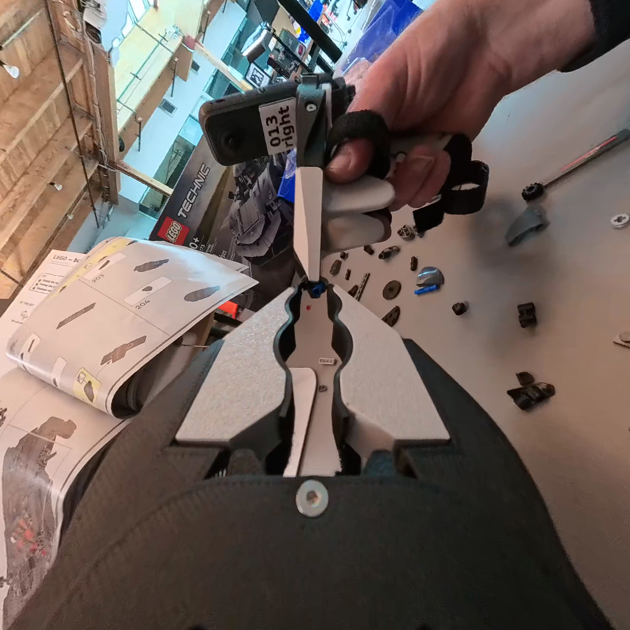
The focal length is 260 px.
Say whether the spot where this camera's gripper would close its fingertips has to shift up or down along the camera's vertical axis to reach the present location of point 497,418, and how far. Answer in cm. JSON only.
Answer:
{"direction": "down", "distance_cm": 8.5}

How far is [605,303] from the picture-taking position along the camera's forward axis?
156 mm

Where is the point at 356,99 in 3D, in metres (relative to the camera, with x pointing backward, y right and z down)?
(-0.162, 0.025, -0.132)

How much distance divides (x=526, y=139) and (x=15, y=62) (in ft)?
18.78

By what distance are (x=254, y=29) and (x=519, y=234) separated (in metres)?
6.80

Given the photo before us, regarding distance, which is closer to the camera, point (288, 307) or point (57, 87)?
point (288, 307)

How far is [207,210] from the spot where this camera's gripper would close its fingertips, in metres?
0.42

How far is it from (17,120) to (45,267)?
5.22m

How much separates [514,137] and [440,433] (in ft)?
1.03

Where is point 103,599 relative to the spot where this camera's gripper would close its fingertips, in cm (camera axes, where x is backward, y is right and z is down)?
(11.3, -3.1, 5.7)

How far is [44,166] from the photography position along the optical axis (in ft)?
13.98

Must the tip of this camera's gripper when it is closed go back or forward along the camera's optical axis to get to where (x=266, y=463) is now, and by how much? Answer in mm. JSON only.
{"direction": "forward", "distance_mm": 174}

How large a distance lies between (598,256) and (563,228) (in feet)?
0.10

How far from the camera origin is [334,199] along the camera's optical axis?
155 millimetres

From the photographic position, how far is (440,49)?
15.1 cm

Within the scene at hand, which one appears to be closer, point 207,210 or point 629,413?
point 629,413

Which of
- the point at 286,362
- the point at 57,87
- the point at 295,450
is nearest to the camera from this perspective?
the point at 295,450

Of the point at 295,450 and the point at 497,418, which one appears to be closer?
the point at 497,418

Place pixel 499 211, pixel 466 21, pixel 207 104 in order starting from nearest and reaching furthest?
pixel 466 21 < pixel 207 104 < pixel 499 211

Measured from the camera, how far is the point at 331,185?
0.16 meters

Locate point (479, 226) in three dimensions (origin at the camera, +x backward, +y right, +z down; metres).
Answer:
(-0.245, 0.152, -0.082)

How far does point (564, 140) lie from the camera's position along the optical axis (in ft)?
0.69

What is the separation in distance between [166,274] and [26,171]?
614.2 centimetres

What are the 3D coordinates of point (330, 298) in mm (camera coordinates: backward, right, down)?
(-125, 7, -8)

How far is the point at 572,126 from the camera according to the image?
210mm

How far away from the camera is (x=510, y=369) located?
0.596 feet

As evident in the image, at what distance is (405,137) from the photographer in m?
0.19
